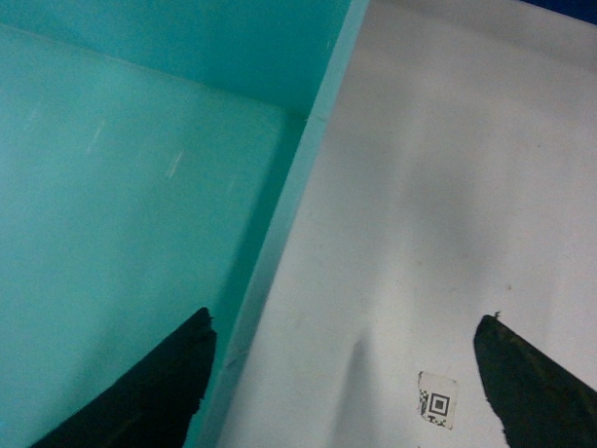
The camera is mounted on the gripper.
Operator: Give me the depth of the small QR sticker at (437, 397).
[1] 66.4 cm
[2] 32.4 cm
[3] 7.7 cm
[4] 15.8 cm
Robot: [4]
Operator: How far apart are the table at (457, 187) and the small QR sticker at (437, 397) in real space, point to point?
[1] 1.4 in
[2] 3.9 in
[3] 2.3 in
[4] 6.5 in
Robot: [2]
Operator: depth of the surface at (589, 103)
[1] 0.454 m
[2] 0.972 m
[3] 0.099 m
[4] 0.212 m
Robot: [4]
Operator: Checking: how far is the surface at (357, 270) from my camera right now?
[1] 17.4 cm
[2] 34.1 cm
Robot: [1]
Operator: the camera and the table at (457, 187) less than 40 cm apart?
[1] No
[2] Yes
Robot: [2]
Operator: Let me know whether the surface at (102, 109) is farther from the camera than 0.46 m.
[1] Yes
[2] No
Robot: [2]
